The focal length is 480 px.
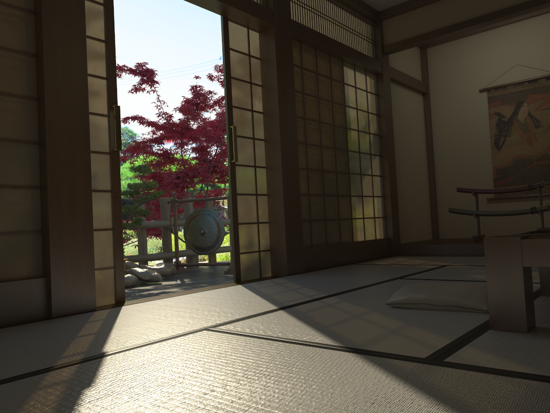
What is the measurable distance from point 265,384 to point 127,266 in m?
4.50

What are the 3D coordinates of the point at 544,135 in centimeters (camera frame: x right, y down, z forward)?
(335, -88, 593)

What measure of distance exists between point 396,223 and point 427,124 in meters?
1.87

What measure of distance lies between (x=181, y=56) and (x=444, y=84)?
20.5 ft

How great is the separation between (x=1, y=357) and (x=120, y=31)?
9598 millimetres

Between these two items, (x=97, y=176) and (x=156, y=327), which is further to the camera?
(x=97, y=176)

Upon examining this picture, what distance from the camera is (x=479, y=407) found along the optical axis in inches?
42.6

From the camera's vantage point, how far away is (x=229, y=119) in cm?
400

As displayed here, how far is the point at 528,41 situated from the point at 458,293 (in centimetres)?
513

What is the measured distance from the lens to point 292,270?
4209 millimetres

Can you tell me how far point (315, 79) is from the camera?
4843mm

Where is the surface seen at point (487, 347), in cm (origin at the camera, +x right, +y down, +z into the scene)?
(70, 46, 157)

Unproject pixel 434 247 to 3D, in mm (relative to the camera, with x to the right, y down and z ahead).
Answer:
(1811, 461, 5417)

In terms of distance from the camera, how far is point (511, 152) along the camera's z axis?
20.3 ft

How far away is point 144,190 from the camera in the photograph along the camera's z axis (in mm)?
5500

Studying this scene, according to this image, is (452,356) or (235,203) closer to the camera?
(452,356)

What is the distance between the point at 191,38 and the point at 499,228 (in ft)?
25.8

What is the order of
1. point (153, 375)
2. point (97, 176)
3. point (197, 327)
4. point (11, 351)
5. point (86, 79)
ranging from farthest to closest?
point (97, 176), point (86, 79), point (197, 327), point (11, 351), point (153, 375)

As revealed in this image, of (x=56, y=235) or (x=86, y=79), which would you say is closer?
(x=56, y=235)

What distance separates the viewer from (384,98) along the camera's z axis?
5.80 meters

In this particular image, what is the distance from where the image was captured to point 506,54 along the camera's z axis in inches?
245

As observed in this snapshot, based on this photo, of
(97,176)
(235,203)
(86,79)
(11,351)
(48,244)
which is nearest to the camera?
(11,351)

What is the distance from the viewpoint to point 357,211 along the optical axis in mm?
5308
